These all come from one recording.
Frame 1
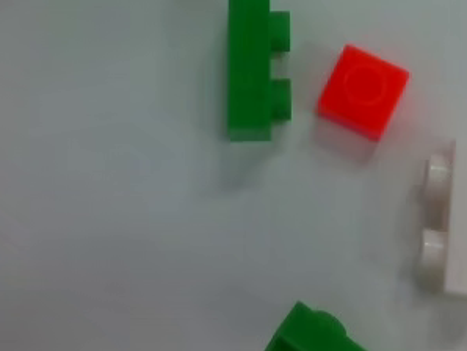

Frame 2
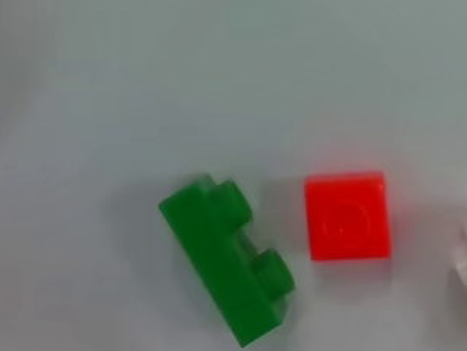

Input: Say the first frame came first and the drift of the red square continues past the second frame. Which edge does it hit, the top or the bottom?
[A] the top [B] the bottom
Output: B
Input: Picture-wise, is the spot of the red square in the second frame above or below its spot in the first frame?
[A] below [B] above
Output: A
